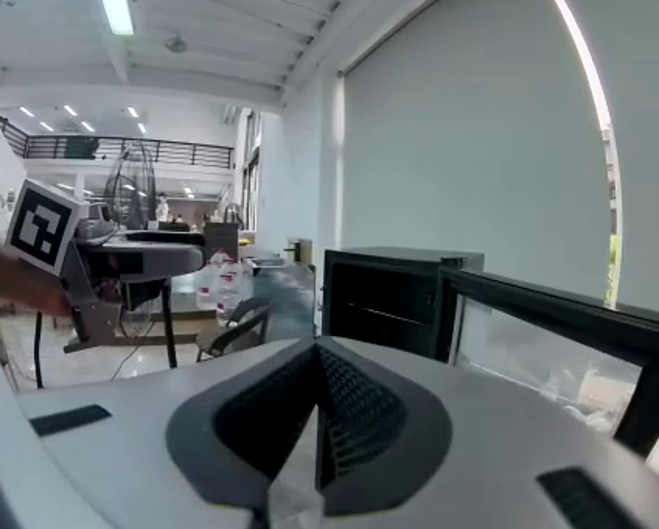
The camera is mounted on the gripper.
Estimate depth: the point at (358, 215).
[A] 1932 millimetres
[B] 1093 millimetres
[A] 1932 millimetres
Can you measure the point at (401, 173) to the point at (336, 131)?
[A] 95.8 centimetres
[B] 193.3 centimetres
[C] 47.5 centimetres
[A] 95.8 centimetres
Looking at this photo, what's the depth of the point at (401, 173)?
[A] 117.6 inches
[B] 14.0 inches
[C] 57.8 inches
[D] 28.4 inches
[C] 57.8 inches
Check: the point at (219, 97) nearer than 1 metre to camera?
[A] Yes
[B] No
[B] No
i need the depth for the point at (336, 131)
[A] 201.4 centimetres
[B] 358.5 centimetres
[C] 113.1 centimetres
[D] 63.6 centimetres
[A] 201.4 centimetres
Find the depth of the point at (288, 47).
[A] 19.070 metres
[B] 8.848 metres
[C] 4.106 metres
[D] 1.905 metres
[D] 1.905 metres
